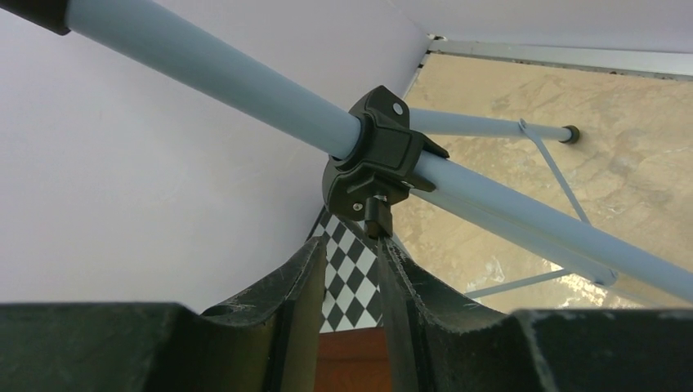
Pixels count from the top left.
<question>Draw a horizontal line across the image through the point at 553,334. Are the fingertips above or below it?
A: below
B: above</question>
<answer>B</answer>
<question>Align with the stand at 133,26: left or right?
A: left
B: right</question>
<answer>A</answer>
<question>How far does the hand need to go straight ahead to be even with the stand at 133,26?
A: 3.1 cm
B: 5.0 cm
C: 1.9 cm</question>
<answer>A</answer>
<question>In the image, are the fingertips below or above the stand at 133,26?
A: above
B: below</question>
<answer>B</answer>
